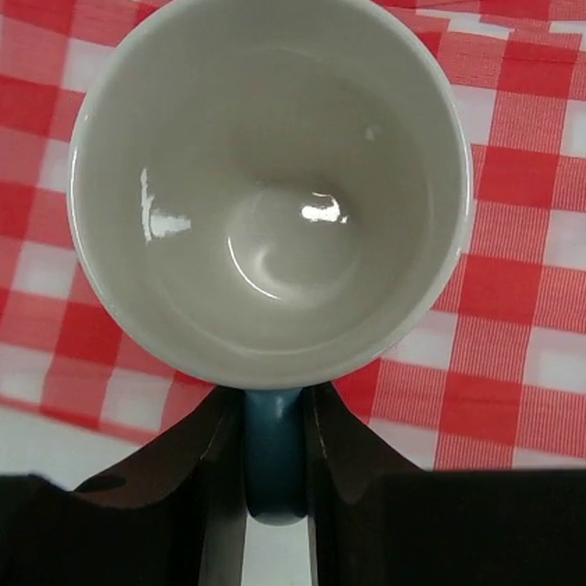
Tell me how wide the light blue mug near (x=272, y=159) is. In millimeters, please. Best guess: 80 mm.
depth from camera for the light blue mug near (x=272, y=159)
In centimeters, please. Somewhere near 14.4 cm.
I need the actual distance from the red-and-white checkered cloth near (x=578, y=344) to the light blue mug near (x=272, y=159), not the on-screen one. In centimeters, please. Close to 17.8 cm.
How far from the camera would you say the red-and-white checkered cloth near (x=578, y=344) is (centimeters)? About 24.7 cm.
